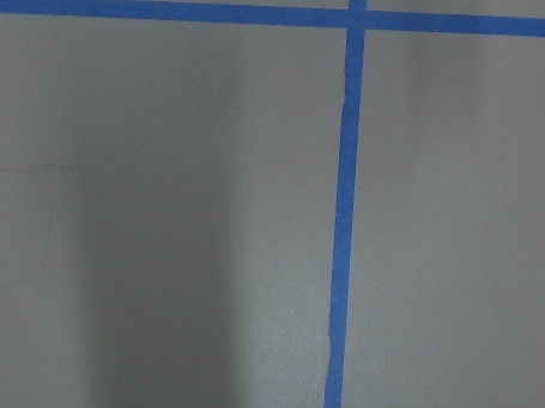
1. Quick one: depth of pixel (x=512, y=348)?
31.9 centimeters from the camera.
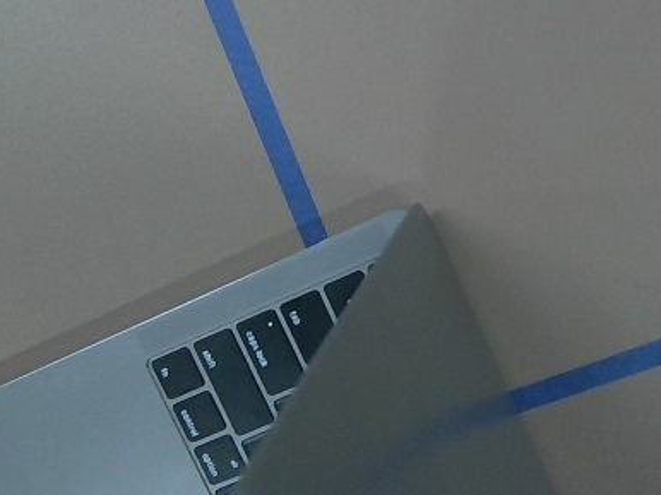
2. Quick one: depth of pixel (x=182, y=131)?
31.2 centimeters from the camera.
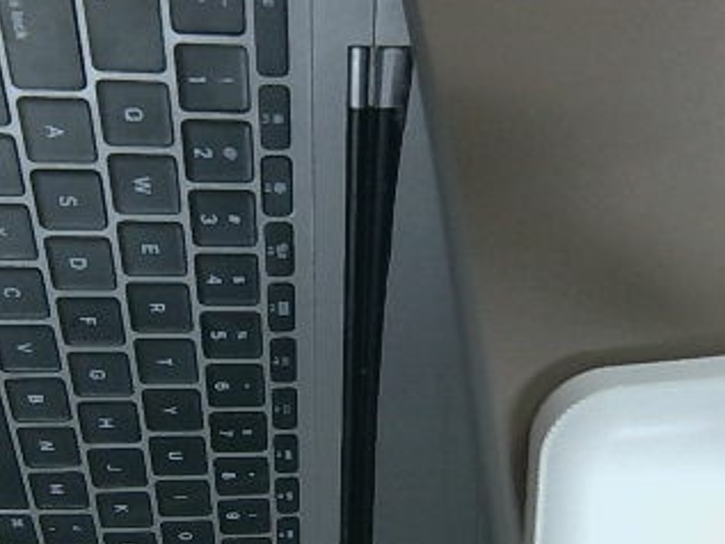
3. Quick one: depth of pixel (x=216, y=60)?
21.8 centimeters from the camera.
